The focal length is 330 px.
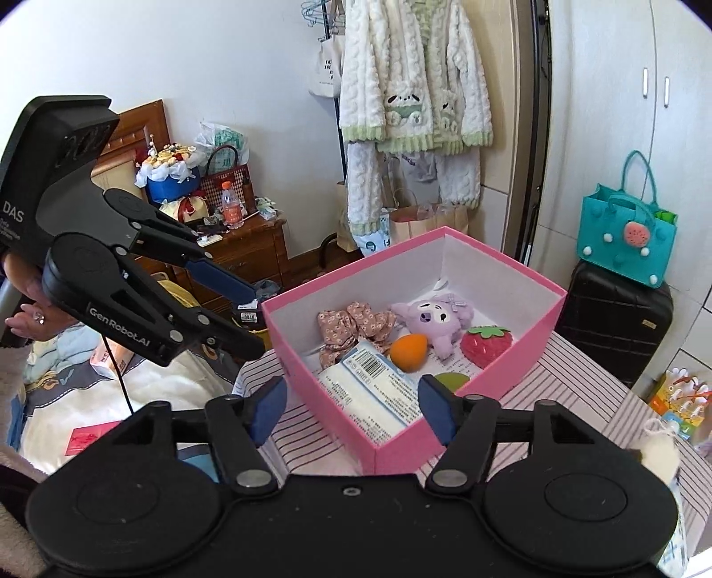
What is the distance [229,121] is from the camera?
3.844 feet

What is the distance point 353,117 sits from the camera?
0.846m

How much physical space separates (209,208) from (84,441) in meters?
0.929

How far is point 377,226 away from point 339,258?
653 millimetres

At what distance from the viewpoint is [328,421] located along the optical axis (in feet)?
0.963

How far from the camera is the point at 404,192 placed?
1605 millimetres

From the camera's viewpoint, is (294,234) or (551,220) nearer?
(551,220)

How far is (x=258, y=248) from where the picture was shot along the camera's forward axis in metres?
1.162

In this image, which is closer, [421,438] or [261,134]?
[421,438]

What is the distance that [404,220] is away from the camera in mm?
1295

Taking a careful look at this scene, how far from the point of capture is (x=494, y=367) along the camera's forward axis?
0.864 ft

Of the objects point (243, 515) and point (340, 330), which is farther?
point (340, 330)

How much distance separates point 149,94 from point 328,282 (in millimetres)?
1219

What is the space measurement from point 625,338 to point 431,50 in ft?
3.499

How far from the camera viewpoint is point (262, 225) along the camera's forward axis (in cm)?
112.5

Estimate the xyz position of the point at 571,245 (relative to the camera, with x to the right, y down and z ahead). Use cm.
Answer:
(76.1, -22.1, 94.6)

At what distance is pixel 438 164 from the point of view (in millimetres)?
1186

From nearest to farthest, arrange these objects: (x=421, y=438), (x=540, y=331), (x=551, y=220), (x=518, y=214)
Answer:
(x=421, y=438) < (x=540, y=331) < (x=551, y=220) < (x=518, y=214)

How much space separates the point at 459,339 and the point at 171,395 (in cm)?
61.9

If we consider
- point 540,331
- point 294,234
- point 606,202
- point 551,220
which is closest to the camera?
point 540,331

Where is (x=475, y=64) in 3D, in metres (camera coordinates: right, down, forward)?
(0.425, -0.829, 0.839)

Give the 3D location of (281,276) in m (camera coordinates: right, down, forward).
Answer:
(-0.268, -0.127, 1.273)

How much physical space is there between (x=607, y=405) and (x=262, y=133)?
1.499 m
